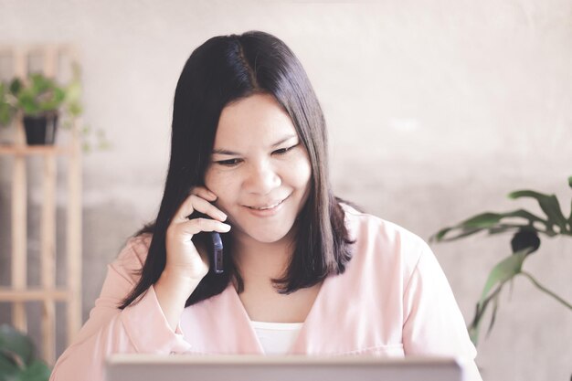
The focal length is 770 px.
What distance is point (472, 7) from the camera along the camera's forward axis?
2.89 metres

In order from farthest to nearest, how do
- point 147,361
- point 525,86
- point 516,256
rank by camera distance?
point 525,86, point 516,256, point 147,361

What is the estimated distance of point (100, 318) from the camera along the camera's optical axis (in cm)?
166

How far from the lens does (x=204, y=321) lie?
64.9 inches

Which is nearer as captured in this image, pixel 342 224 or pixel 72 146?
pixel 342 224

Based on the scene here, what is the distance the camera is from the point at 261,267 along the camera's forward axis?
170cm

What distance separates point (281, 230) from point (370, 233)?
0.74 feet

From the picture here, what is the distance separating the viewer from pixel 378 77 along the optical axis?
115 inches

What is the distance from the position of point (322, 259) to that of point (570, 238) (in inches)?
65.2

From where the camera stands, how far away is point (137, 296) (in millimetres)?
1625

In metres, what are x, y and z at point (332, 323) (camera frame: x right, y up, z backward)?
(0.10, -0.28, -1.58)

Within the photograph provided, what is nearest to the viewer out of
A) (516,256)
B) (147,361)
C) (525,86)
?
(147,361)

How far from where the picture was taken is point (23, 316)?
309 centimetres

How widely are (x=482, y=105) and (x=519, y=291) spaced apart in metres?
0.73

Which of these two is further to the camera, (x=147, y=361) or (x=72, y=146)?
(x=72, y=146)

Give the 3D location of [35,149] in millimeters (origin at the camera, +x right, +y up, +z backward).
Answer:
(-967, 158, -2955)

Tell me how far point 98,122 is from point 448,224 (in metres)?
1.45

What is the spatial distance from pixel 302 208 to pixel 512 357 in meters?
1.72

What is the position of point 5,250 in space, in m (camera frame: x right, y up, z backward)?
(-1.15, -0.25, -3.14)

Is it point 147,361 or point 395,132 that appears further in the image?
point 395,132

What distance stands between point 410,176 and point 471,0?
70 cm

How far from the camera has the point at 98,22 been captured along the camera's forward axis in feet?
10.0

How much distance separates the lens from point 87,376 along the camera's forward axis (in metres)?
1.55
